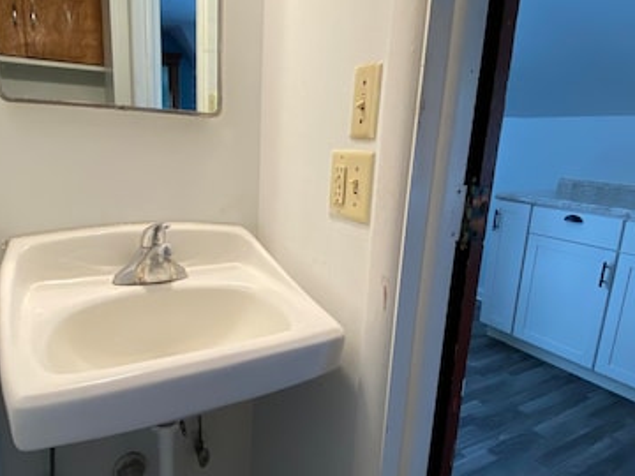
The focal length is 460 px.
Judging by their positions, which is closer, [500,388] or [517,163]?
[500,388]

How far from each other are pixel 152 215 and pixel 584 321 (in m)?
2.15

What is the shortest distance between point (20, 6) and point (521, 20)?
2.31m

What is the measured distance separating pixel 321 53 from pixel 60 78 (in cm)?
52

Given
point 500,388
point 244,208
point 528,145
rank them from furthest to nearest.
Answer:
point 528,145, point 500,388, point 244,208

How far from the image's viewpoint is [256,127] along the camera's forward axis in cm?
111

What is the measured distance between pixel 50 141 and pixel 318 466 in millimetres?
853

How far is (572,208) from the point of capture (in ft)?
7.60

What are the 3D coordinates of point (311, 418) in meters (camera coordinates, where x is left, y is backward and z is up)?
(0.02, -0.97, -0.38)

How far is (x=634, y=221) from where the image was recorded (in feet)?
6.93

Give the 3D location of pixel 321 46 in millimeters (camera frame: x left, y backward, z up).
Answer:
(-6, -869, 355)

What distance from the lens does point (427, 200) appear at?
681mm

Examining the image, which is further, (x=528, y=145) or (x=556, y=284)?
(x=528, y=145)

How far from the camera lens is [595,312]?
2261 millimetres

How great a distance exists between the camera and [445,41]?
0.64m

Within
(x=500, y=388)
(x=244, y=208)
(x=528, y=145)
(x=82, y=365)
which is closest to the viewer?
(x=82, y=365)

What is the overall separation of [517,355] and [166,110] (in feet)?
7.67

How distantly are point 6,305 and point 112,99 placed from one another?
1.53 feet

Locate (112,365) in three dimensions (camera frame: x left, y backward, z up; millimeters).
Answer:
(408, -888, -254)

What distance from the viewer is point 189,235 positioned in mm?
1031

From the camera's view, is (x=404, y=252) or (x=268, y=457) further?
(x=268, y=457)

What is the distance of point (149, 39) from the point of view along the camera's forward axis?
997mm

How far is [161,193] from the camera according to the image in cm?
103
